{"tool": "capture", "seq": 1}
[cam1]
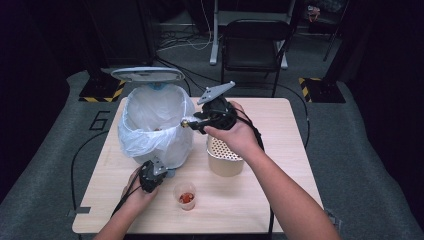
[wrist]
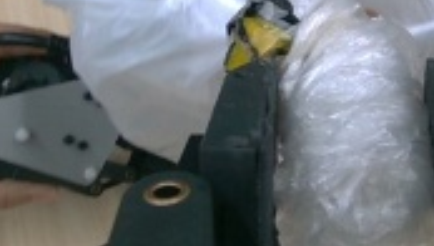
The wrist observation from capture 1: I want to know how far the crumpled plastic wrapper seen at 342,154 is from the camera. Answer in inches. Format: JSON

{"estimate_in": 3.8}

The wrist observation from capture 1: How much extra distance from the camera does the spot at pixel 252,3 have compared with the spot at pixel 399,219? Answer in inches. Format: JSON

{"estimate_in": 2.4}

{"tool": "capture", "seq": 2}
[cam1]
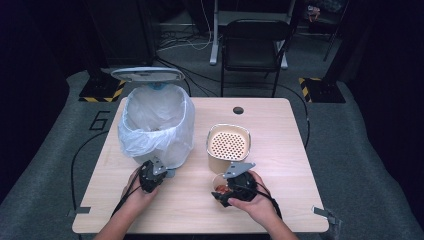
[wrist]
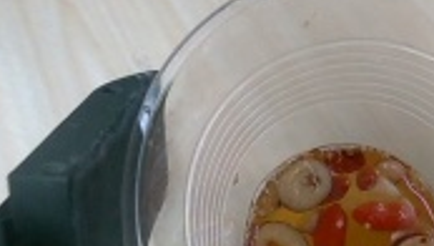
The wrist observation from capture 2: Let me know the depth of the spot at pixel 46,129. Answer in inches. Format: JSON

{"estimate_in": 8.4}

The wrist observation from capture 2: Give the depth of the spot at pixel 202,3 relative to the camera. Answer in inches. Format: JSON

{"estimate_in": 9.0}

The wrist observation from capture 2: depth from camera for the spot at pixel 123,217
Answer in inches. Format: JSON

{"estimate_in": 3.5}

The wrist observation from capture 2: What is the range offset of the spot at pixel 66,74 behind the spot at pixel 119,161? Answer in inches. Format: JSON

{"estimate_in": 5.4}

